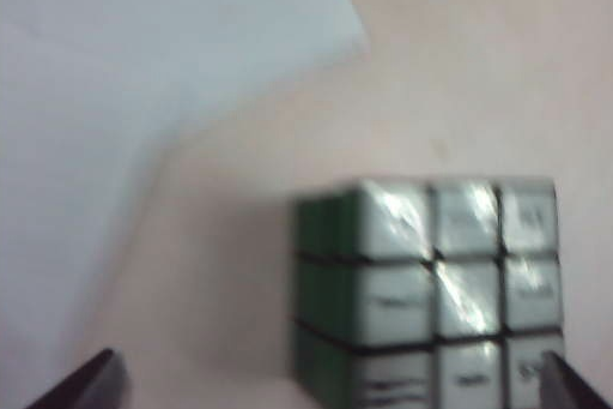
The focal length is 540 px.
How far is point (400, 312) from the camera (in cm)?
12.3
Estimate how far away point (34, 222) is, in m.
0.147
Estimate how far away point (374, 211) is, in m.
0.125
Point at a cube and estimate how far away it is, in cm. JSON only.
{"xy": [428, 294], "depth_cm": 12.6}
